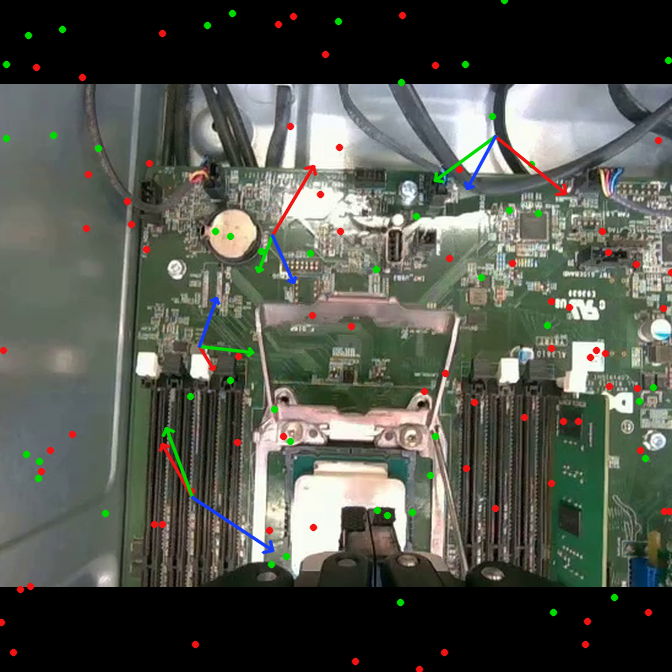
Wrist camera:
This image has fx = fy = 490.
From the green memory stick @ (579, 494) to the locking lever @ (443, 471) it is 4.9 cm.
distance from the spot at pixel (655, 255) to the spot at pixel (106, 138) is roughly 21.9 cm
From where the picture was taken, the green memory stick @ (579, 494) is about 16.8 cm away.
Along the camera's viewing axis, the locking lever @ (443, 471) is 19.0 cm out.
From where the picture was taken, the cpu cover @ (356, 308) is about 19.7 cm away.
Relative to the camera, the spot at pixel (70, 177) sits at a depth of 15.6 cm.
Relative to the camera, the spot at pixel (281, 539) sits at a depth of 19.0 cm.
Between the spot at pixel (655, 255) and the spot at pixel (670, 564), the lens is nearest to the spot at pixel (670, 564).
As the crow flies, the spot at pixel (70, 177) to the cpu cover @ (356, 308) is 11.0 cm.
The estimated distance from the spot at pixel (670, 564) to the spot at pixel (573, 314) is 9.7 cm.
